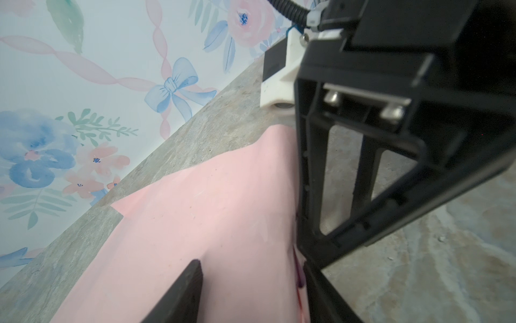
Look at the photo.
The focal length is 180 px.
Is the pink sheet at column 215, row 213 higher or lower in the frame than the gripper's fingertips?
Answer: The pink sheet at column 215, row 213 is higher in the frame.
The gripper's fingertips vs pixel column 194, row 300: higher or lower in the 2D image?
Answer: In the 2D image, the gripper's fingertips appear higher than pixel column 194, row 300.
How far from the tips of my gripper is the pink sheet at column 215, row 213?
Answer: The pink sheet is 3.6 cm away.
